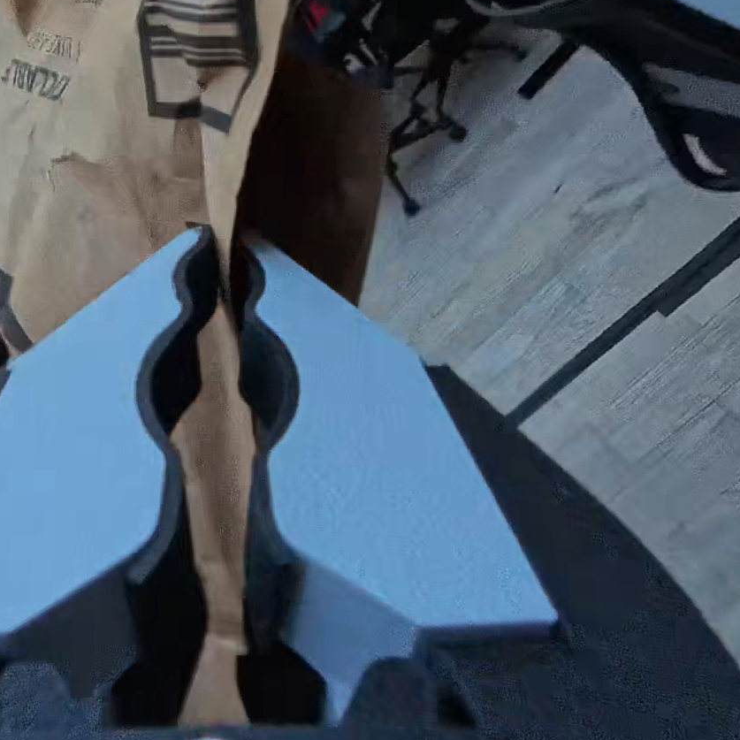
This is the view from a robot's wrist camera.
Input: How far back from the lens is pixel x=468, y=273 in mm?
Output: 2460
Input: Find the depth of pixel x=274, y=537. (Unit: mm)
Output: 74
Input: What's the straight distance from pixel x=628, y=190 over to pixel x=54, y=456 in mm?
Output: 2221
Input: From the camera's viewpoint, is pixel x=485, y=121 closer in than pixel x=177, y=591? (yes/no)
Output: No
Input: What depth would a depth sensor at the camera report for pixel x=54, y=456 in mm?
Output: 78
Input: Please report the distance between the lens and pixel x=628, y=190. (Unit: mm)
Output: 2116
